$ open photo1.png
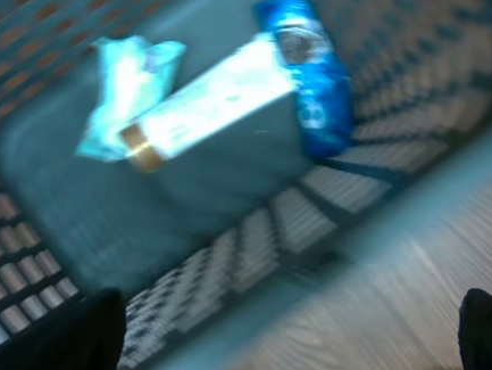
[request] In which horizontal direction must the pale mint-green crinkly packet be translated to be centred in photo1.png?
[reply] Right
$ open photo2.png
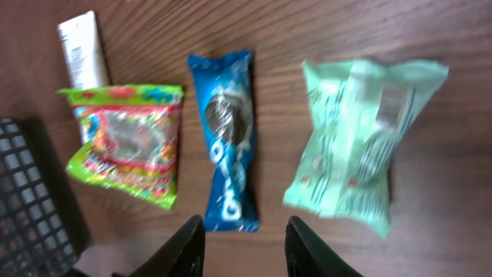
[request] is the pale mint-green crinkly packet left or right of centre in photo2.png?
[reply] Right
